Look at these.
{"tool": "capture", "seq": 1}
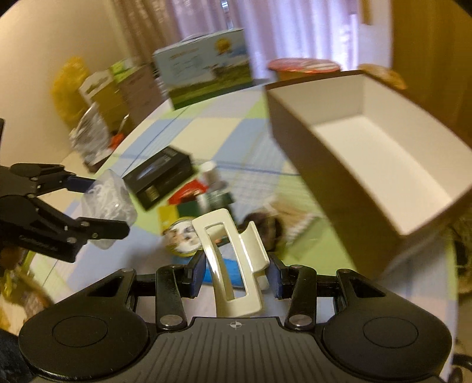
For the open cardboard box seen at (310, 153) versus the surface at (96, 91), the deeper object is the surface at (96, 91).
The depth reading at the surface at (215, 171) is 0.358 m.
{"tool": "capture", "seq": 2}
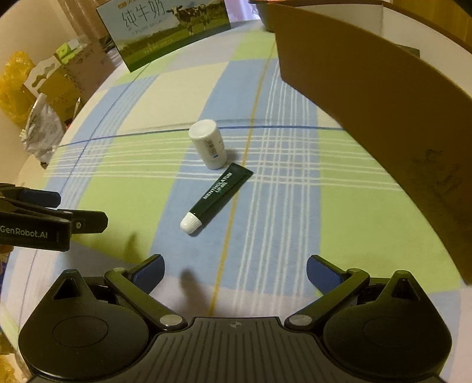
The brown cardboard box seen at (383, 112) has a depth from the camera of 0.142 m.
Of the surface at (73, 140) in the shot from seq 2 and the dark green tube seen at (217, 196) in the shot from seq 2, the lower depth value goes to the dark green tube seen at (217, 196) in the shot from seq 2.
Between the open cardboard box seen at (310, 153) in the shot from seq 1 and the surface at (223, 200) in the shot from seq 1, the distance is 0.143 m.
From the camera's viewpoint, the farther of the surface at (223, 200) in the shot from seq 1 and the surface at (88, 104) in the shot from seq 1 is the surface at (88, 104) in the shot from seq 1.
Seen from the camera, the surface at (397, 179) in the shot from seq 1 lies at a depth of 0.301 m.
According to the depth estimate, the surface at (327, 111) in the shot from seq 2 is 0.221 m from the camera.
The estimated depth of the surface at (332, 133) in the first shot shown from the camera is 0.410 m.
